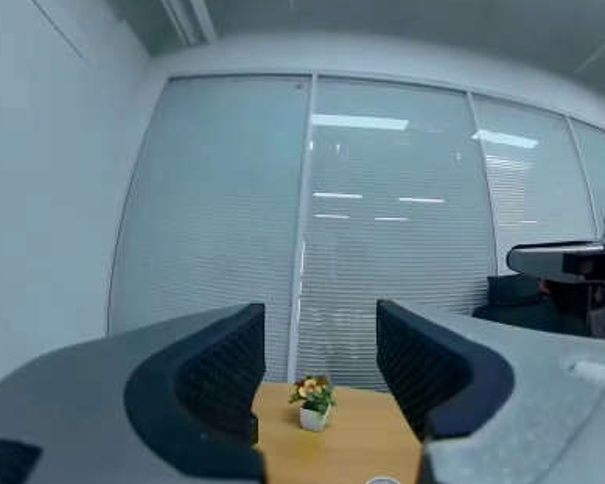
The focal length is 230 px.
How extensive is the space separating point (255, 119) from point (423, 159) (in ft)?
3.466

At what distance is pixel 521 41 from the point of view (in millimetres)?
1207

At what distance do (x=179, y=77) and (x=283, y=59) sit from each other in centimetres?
80.5

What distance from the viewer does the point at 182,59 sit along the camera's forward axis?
138.2 centimetres

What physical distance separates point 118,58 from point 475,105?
2601mm

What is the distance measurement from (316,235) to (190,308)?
2.509 ft

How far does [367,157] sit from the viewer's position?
1.224 m

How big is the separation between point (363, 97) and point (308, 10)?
1.084 meters

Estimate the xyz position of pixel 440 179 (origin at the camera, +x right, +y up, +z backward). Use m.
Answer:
(0.797, 0.328, -1.180)

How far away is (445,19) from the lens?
1276mm

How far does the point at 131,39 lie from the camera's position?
1.138 meters

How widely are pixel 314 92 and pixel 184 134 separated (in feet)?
2.934

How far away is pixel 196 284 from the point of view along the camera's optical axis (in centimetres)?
122.6

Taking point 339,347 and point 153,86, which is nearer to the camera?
point 339,347

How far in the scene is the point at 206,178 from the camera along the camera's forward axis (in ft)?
4.206

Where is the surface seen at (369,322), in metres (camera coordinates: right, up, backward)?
(0.319, -0.406, -1.143)

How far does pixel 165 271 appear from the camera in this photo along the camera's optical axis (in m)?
1.245

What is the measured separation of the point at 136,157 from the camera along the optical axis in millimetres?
1320

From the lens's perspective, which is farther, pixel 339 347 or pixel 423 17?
pixel 423 17

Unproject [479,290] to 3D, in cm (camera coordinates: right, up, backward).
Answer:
(94.3, -30.9, -110.6)

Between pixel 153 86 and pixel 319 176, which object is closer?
pixel 319 176
